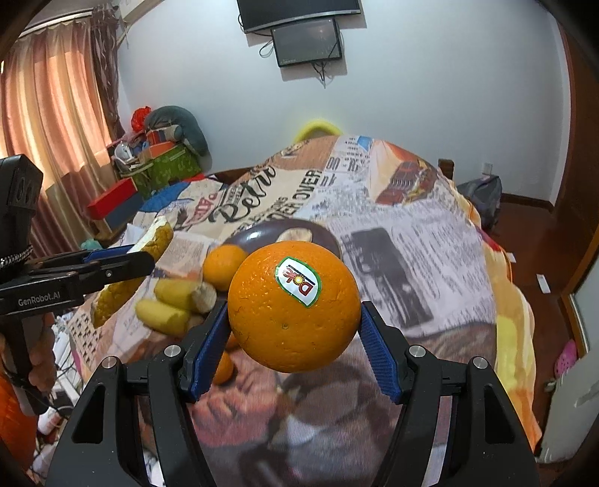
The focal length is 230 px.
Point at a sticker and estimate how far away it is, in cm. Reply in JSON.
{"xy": [294, 274], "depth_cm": 9.1}
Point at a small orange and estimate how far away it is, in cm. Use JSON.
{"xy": [294, 298], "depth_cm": 8.9}
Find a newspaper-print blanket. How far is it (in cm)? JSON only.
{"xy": [416, 251], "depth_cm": 29.7}
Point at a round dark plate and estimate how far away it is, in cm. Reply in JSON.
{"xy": [262, 234], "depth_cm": 36.5}
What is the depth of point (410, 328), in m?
0.215
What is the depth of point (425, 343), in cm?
20.3
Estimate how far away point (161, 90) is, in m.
1.342
